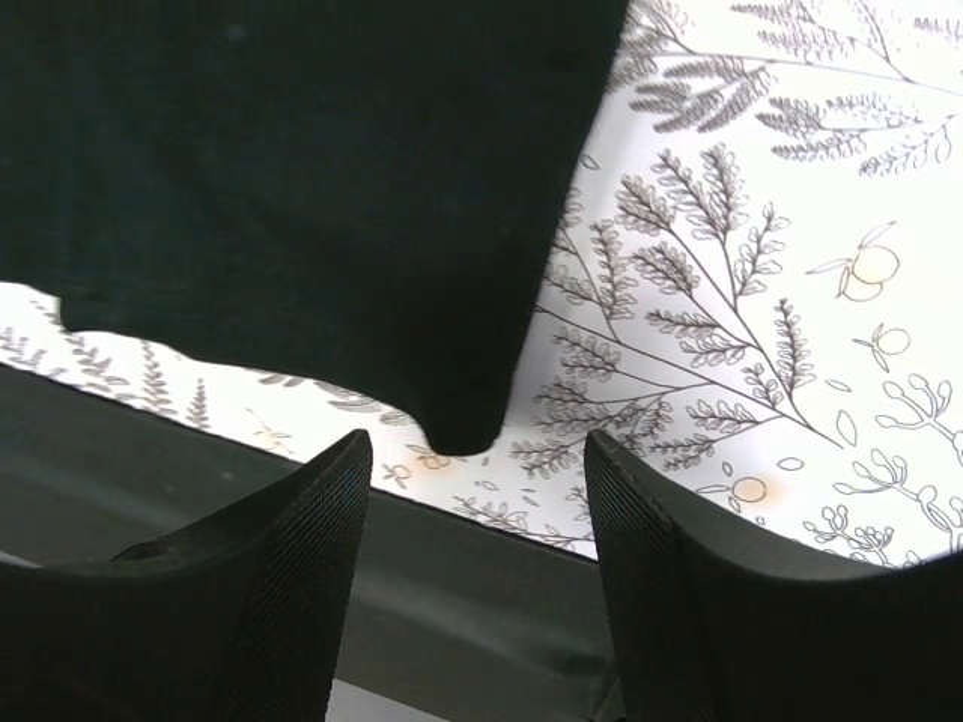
(1) Is the gripper to the left of the black cloth seen at column 306, row 188 in the image?
Solution: no
(2) Tell me whether the jaws would still fall short of the black cloth seen at column 306, row 188 once pushed 0.09 m along their axis.
Solution: no
